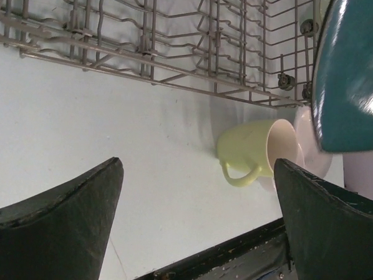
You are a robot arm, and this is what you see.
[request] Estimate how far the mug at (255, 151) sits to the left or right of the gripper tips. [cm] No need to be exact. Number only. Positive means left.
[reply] -7
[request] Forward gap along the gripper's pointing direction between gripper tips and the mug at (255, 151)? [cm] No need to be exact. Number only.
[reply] 12
